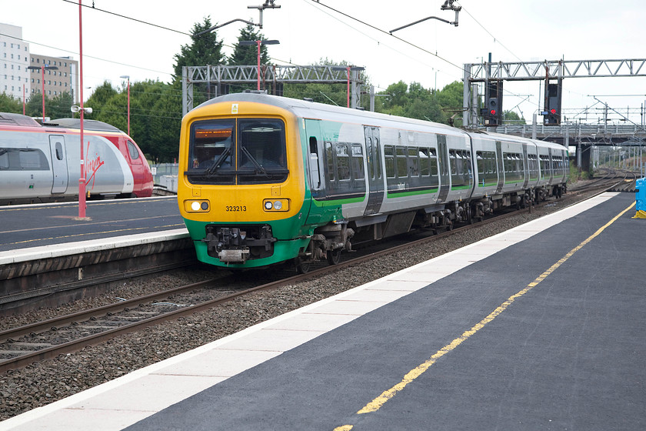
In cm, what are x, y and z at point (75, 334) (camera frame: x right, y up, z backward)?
(-337, -162, -1030)

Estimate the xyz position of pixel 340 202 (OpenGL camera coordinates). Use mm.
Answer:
(354, 260, -15469)

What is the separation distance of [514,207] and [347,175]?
2473 cm

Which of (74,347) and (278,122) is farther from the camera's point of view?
(278,122)

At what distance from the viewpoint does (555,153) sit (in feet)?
151

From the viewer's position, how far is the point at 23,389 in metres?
7.77

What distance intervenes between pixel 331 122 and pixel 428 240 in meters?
7.69

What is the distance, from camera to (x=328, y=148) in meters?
15.1

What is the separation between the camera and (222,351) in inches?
314

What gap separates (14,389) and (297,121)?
292 inches

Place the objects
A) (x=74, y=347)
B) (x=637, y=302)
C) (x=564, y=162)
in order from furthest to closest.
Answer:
(x=564, y=162) → (x=637, y=302) → (x=74, y=347)

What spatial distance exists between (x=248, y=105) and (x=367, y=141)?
13.6 feet

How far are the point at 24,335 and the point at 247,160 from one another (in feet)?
17.2

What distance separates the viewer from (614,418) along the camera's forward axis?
586 centimetres

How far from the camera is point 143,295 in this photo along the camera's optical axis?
44.8ft

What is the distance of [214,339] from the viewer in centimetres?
1000

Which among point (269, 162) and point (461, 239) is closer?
point (269, 162)

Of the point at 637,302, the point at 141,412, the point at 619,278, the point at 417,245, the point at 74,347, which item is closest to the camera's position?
the point at 141,412

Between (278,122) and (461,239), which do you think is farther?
(461,239)

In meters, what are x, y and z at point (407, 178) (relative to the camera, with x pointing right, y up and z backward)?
(2.25, 0.99, -20.06)

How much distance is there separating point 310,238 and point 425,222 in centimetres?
894

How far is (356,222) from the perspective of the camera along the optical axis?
56.3ft

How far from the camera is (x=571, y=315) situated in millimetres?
9961
